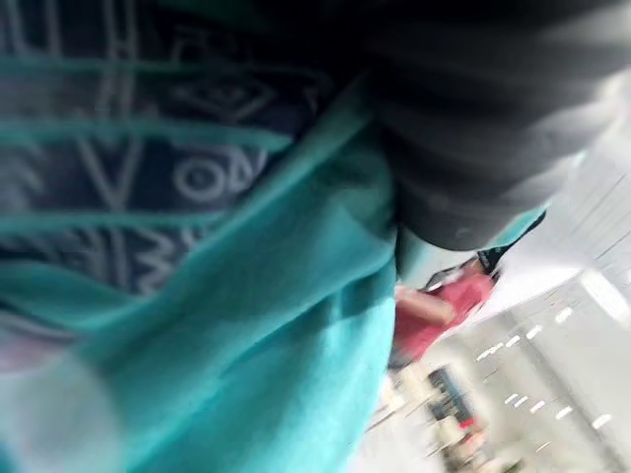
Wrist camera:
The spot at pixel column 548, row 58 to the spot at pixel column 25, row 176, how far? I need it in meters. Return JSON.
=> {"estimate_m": 0.163}
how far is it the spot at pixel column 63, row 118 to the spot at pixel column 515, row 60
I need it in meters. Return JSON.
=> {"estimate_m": 0.141}
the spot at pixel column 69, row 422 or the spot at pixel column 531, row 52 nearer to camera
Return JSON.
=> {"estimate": "spot at pixel column 531, row 52"}
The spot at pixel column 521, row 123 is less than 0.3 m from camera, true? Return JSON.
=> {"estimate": true}
